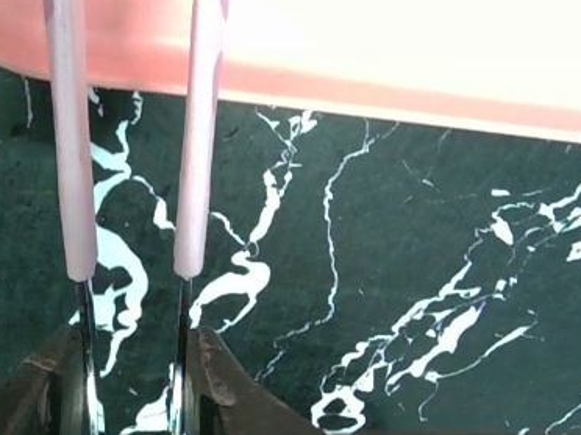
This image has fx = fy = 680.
**What's the depth of the spot at <486, 180> in this frame?
A. 725 mm B. 124 mm C. 403 mm D. 224 mm**
D.

**Is the spot at <327, 407> nearer to the camera than the spot at <291, 125>, or the other way round?
A. the spot at <327, 407> B. the spot at <291, 125>**
B.

**How far away from the viewer does the spot at <508, 300> sit?
A. 260 mm B. 168 mm**
A.

**Camera distance of the spot at <320, 119>?
A. 320 mm B. 519 mm C. 197 mm D. 121 mm**
C.

**Distance from the spot at <508, 300> to the spot at <486, 180>?
A. 58 mm B. 88 mm**
A.

